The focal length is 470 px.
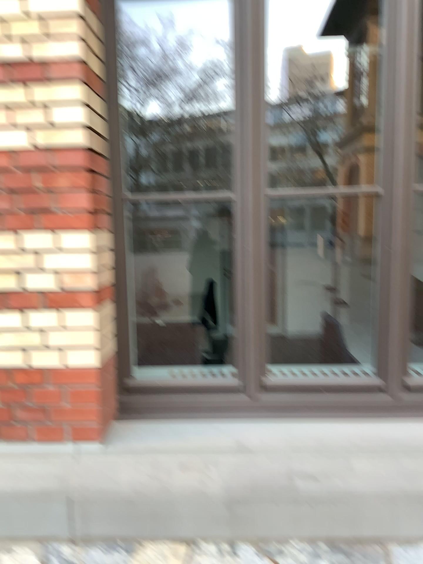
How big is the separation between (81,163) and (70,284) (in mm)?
432

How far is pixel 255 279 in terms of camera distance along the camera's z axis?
1848 millimetres

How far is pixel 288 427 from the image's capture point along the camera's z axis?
1.77 m

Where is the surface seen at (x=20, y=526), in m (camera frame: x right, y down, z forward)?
(-0.67, 0.89, 1.65)

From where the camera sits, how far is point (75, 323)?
1673mm

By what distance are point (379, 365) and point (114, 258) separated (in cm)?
112

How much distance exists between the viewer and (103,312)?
5.52ft

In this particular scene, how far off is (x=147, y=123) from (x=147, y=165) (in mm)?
167

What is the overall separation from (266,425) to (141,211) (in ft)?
3.21

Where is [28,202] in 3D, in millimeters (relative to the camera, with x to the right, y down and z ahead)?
(-627, -252, 1607)

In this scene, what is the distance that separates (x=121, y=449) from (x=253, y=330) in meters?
0.67

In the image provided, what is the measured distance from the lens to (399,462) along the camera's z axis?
1.64m

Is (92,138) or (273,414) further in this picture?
(273,414)

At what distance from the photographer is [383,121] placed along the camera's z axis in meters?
1.75

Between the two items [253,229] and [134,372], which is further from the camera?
[134,372]

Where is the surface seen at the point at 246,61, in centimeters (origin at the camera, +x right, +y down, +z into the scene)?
(14, -81, 176)

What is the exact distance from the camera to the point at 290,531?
1611 millimetres

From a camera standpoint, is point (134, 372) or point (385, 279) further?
point (134, 372)

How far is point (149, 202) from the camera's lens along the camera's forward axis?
74.1 inches

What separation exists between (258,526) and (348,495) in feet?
1.08

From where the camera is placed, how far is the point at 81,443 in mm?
1705
